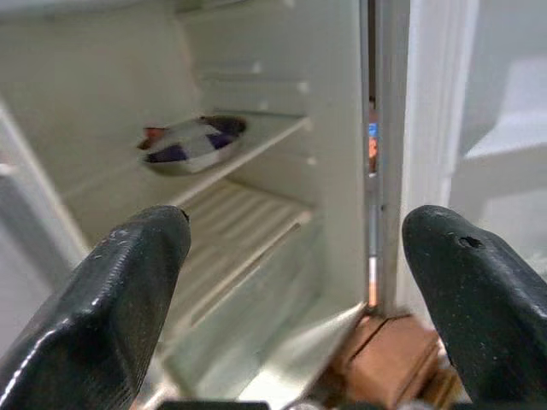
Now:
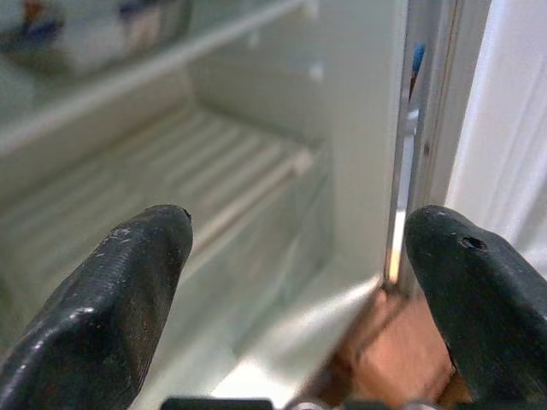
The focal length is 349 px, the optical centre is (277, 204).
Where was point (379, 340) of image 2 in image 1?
[364, 350]
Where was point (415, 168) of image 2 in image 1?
[377, 222]
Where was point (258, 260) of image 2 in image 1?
[273, 288]
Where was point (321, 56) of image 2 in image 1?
[312, 153]
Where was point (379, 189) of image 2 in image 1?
[356, 236]
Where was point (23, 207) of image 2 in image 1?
hidden
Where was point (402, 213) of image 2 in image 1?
[372, 252]
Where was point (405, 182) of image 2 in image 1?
[372, 231]
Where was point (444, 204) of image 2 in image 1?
[398, 246]
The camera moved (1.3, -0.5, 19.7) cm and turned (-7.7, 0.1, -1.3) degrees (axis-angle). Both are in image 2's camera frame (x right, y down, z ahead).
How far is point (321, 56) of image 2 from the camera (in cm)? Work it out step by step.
Same point in image 1: (312, 153)
Lens distortion: small
Corrected for the turn = (312, 153) rotated by (7.7, -0.1, 1.3) degrees = (314, 105)
Shift in y = 105 - 56 = 49 px
Pixels from centre = 105 - 204 = -99 px
Depth = (focal length * move down - pixels from centre * move ahead) / shift = (349 * (-0.5) - (-99) * 19.7) / 49 = (-174.5 - (-1950.3)) / 49 = 1775.8 / 49 = 36.2 cm
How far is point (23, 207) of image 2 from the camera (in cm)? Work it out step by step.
Same point in image 1: hidden, so can't triangulate
Depth: about 35.8 cm
